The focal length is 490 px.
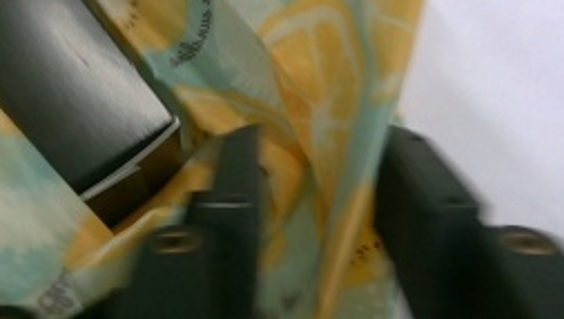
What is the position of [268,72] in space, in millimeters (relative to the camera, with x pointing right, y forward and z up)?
(-3, 113, 21)

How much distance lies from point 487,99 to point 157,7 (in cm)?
13.1

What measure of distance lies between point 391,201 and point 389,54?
0.089ft

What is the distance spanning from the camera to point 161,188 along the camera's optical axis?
0.342 feet

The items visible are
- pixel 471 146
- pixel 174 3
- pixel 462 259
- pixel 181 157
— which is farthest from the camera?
pixel 471 146

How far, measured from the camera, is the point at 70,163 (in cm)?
10.1

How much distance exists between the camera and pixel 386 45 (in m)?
0.089

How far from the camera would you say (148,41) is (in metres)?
0.137

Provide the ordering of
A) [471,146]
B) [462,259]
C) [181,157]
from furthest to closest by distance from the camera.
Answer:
1. [471,146]
2. [181,157]
3. [462,259]

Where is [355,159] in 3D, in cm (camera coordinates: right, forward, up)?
(1.4, 9.4, 0.0)

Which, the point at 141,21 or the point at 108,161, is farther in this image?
the point at 141,21

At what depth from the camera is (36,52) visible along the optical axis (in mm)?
108

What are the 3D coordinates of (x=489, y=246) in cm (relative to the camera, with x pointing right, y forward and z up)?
(3.0, 7.0, -1.2)

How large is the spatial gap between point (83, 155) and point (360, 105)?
0.195 feet

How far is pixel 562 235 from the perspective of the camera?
0.178 meters

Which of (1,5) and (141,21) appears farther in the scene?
(141,21)

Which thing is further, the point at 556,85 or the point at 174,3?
the point at 556,85

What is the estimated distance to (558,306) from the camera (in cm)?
5.8

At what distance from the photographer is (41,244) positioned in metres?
0.080

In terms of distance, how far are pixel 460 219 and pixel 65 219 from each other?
64 mm

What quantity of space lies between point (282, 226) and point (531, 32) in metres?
0.165

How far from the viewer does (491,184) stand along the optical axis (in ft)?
0.589
